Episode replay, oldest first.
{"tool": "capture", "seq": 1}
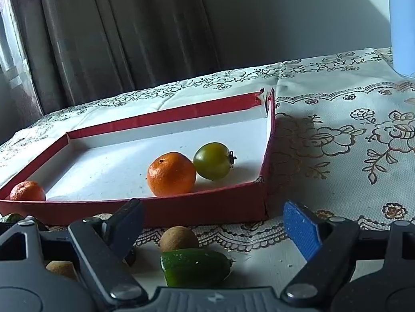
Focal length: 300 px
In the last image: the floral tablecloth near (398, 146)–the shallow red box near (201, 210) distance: 18.8 cm.
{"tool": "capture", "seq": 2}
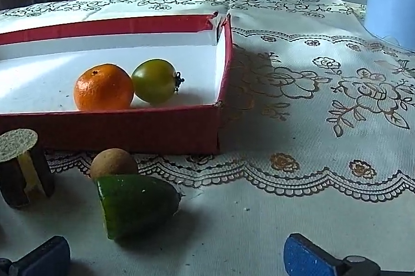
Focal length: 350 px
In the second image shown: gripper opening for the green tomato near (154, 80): 3.5 cm.
